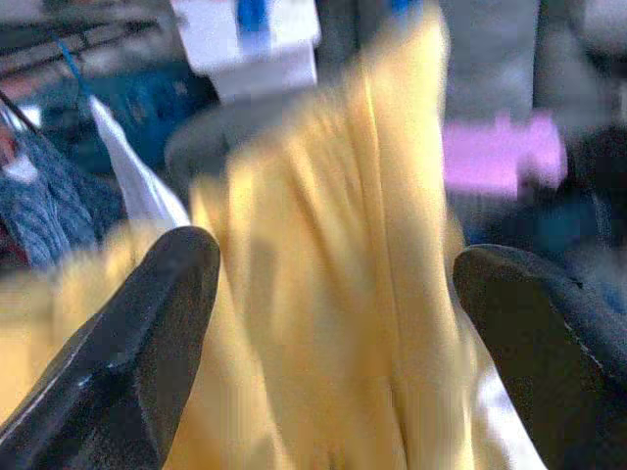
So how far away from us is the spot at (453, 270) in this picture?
114 millimetres

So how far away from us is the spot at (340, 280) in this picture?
123 millimetres

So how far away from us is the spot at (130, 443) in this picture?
60 millimetres

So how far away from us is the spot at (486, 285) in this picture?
94 millimetres

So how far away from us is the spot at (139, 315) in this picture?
64 millimetres

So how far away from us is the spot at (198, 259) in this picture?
85 millimetres

